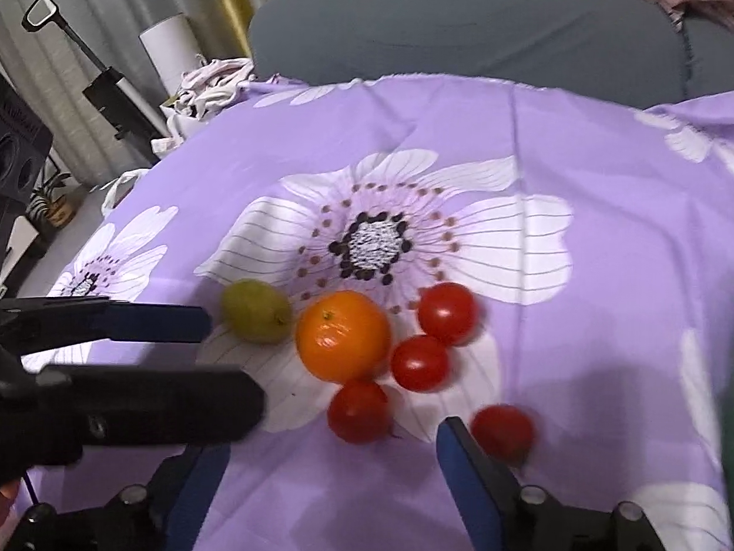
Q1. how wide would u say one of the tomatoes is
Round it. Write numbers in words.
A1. one inch

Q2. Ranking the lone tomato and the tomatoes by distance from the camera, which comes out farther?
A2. the tomatoes

